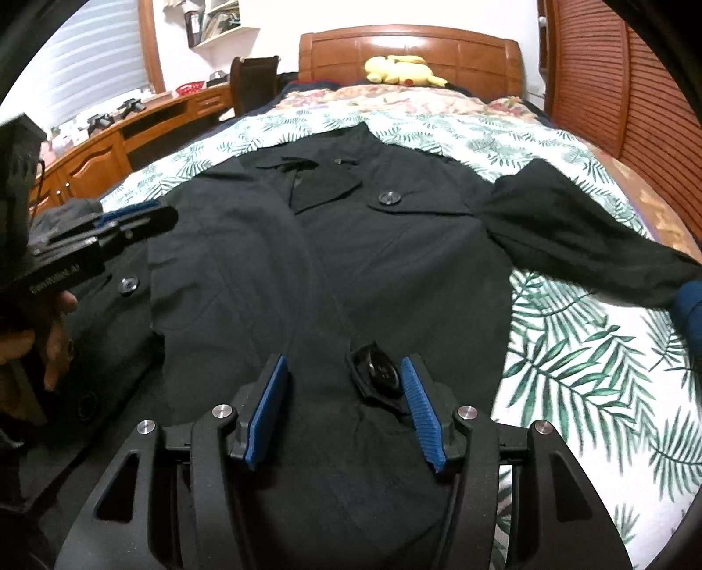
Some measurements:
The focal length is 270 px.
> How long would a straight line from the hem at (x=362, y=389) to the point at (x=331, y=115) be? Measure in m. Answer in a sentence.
Measured in 3D, the distance from the hem at (x=362, y=389) to the point at (x=331, y=115) is 0.924 m.
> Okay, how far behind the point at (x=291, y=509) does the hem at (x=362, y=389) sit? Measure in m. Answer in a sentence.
Along the optical axis, the hem at (x=362, y=389) is offset behind the point at (x=291, y=509) by 0.039 m.
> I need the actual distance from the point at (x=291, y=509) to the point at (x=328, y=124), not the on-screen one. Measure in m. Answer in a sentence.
The point at (x=291, y=509) and the point at (x=328, y=124) are 0.752 m apart.
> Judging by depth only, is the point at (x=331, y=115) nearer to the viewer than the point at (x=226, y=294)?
no
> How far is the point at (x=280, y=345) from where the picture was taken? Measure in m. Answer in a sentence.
Looking through the camera, the point at (x=280, y=345) is about 0.140 m away.
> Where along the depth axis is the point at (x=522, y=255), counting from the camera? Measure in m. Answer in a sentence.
The camera depth at the point at (x=522, y=255) is 0.181 m.
